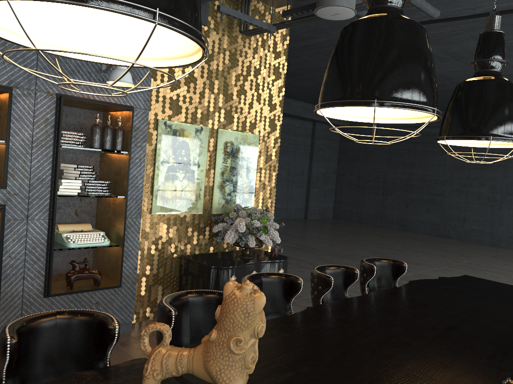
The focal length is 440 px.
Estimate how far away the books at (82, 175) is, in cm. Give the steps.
Edge pixels: (62, 175), (97, 175)
Real size ≈ 33.3 cm
Apparent size = 97 − 62 = 35 px
Distance from the camera = focal length × real size / apparent size = 440 × 33.3 / 35 = 418.6 cm
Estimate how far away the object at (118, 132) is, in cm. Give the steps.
Edge pixels: (120, 117), (118, 152)
Real size ≈ 35.3 cm
Apparent size = √((120 − 118)² + (152 − 117)²) = 35 px
Distance from the camera = focal length × real size / apparent size = 440 × 35.3 / 35 = 443.8 cm
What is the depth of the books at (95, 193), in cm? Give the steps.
Edge pixels: (79, 193), (111, 194)
Real size ≈ 31.7 cm
Apparent size = √((111 − 79)² + (194 − 193)²) = 32 px
Distance from the camera = focal length × real size / apparent size = 440 × 31.7 / 32 = 435.9 cm
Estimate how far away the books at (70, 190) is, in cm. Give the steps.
Edge pixels: (58, 190), (80, 190)
Real size ≈ 21.1 cm
Apparent size = 80 − 58 = 22 px
Distance from the camera = focal length × real size / apparent size = 440 × 21.1 / 22 = 422.0 cm
